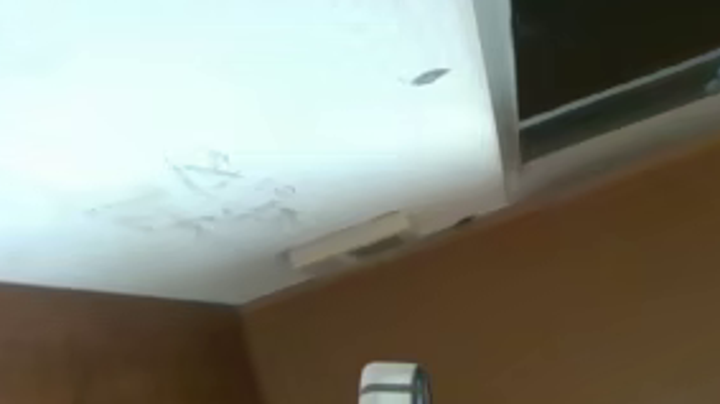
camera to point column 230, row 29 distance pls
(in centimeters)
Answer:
Close to 34.5 cm.
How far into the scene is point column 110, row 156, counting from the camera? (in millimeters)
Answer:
It's roughly 432 mm from the lens.
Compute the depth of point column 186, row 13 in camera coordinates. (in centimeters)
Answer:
The camera is 32.4 cm from point column 186, row 13.
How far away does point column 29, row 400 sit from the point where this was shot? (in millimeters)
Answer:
565 mm.
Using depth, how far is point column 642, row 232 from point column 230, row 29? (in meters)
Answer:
roughly 0.717 m
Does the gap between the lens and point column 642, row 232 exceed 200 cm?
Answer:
no
